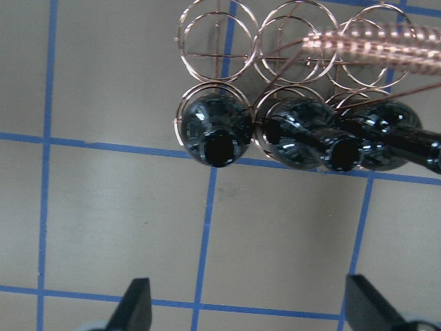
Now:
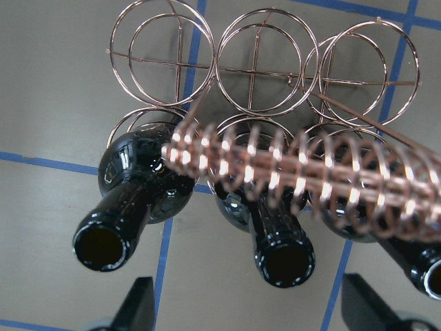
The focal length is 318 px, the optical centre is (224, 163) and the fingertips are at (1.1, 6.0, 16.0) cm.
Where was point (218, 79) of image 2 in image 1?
[258, 59]
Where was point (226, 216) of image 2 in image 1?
[281, 158]
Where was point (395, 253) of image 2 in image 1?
[412, 155]
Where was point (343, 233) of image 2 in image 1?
[369, 164]
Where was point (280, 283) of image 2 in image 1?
[340, 168]
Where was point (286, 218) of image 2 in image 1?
[337, 131]
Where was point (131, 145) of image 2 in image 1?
[202, 106]
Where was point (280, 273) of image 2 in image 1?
[341, 160]
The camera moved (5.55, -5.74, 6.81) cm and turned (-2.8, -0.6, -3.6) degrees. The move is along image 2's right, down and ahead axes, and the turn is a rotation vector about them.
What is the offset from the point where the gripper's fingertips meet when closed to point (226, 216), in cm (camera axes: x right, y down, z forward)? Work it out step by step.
Match in image 1: (281, 158)
Lens distortion: small
With the camera's turn undone = (281, 158) rotated by (2.8, 0.6, 3.6) degrees = (285, 146)
Disparity in y = 146 - 216 = -70 px
Pixels from centre = 146 - 163 = -17 px
Depth = (focal length * move down - pixels from centre * move ahead) / disparity = (318 * (-5.74) - (-17) * 6.81) / (-70) = (-1825.32 - (-115.77)) / (-70) = -1709.55 / (-70) = 24.4 cm
Right of the camera = (x - centre x) * depth / focal length = (226 - 224) * 24.4 / 318 = 0.2 cm
Down from the camera = (y - centre y) * depth / focal length = (216 - 163) * 24.4 / 318 = 4.1 cm
From the fingertips = (right, down, depth) - fingertips = (0.2, 4.1, 24.4) - (1.1, 6.0, 16.0) = (-0.9, -1.9, 8.4) cm
Would the fingertips close on that exact spot? no
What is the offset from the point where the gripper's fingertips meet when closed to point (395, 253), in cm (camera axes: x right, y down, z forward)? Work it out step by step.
Match in image 1: (412, 155)
Lens distortion: small
With the camera's turn undone = (412, 155) rotated by (2.8, 0.6, 3.6) degrees = (417, 151)
Disparity in y = 151 - 253 = -102 px
Pixels from centre = 151 - 163 = -12 px
Depth = (focal length * move down - pixels from centre * move ahead) / disparity = (318 * (-5.74) - (-12) * 6.81) / (-102) = (-1825.32 - (-81.72)) / (-102) = -1743.6 / (-102) = 17.1 cm
Right of the camera = (x - centre x) * depth / focal length = (395 - 224) * 17.1 / 318 = 9.2 cm
Down from the camera = (y - centre y) * depth / focal length = (253 - 163) * 17.1 / 318 = 4.8 cm
From the fingertips = (right, down, depth) - fingertips = (9.2, 4.8, 17.1) - (1.1, 6.0, 16.0) = (8.1, -1.2, 1.1) cm
Would the fingertips close on that exact spot? no
